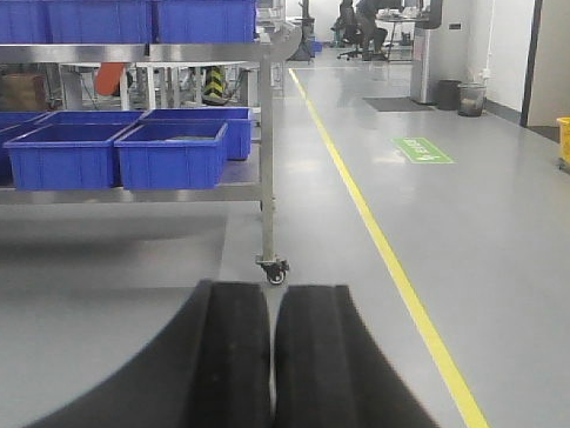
3D dist the cart seen at (x=266, y=107) to the point at (x=287, y=246) = 74 cm
the cart seen at (x=266, y=107) depth estimate = 195 cm
range to the point at (x=510, y=253) = 246 cm
viewer distance to the point at (x=356, y=176) = 347 cm
distance camera to the point at (x=221, y=174) = 216 cm
the point at (x=473, y=182) depth from viewpoint = 335 cm
estimated depth of the point at (x=451, y=245) = 252 cm
lens-to-point at (x=287, y=246) distance = 250 cm
